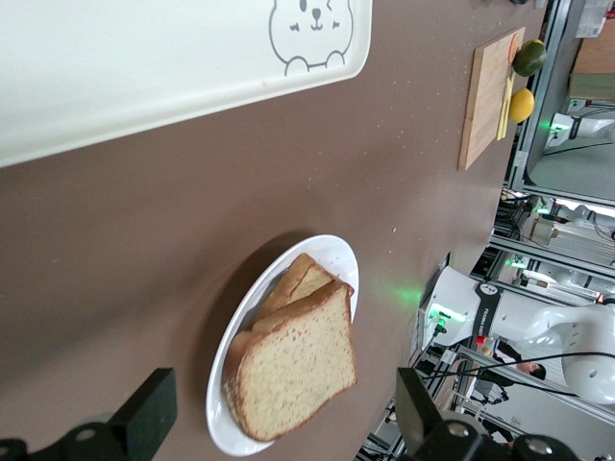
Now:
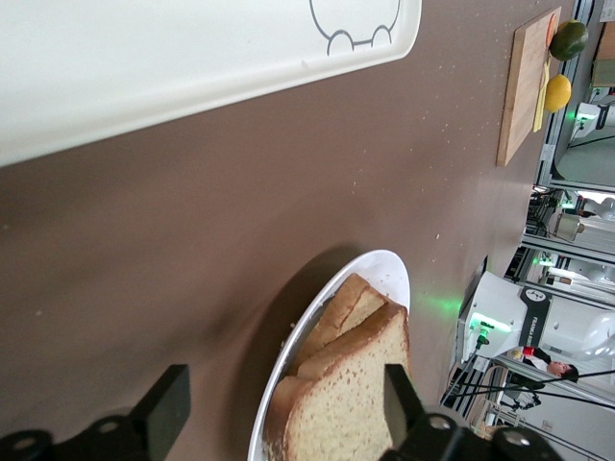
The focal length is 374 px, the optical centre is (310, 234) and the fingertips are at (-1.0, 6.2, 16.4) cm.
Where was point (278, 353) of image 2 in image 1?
[234, 312]
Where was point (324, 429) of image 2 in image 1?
[271, 374]
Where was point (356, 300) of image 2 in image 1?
[303, 274]
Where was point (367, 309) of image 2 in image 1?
[315, 283]
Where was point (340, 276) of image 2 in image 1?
[289, 253]
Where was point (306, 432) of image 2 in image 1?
[255, 374]
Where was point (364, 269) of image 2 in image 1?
[314, 250]
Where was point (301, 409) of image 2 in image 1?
[252, 355]
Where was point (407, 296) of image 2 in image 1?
[356, 277]
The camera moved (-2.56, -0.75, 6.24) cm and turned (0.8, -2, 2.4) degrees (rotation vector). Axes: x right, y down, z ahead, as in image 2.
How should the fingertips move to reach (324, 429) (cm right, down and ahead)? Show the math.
Match in image 1: (271, 374)
Lens distortion: small
Without the rotation = (271, 374) rotated by (-0.8, 2, -2.4) degrees = (290, 381)
Disparity in y = 381 - 429 = -48 px
Pixels from centre = 381 - 234 = 147 px
Depth = (focal length * move down - pixels from centre * move ahead) / disparity = (374 * (-0.75) - 147 * 6.24) / (-48) = (-280.5 - 917.28) / (-48) = -1197.78 / (-48) = 25.0 cm
Right of the camera ≈ 0.9 cm
Down from the camera ≈ 13.2 cm
From the fingertips = (right, down, depth) - fingertips = (0.9, 13.2, 25.0) - (-1.0, 6.2, 16.4) = (1.9, 7.0, 8.6) cm
Is that point where the fingertips would close? no
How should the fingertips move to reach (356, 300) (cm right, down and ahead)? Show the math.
Match in image 1: (303, 274)
Lens distortion: small
Without the rotation = (303, 274) rotated by (-0.8, 2, -2.4) degrees = (318, 279)
Disparity in x = 318 - 356 = -38 px
Pixels from centre = 318 - 310 = 8 px
Depth = (focal length * move right - pixels from centre * move ahead) / disparity = (374 * (-2.56) - 8 * 6.24) / (-38) = (-957.44 - 49.92) / (-38) = -1007.36 / (-38) = 26.5 cm
Right of the camera = (x - centre x) * depth / focal length = (356 - 310) * 26.5 / 374 = 3.3 cm
Down from the camera = (y - centre y) * depth / focal length = (300 - 234) * 26.5 / 374 = 4.7 cm
From the fingertips = (right, down, depth) - fingertips = (3.3, 4.7, 26.5) - (-1.0, 6.2, 16.4) = (4.3, -1.5, 10.1) cm
Is that point where the fingertips would close? no
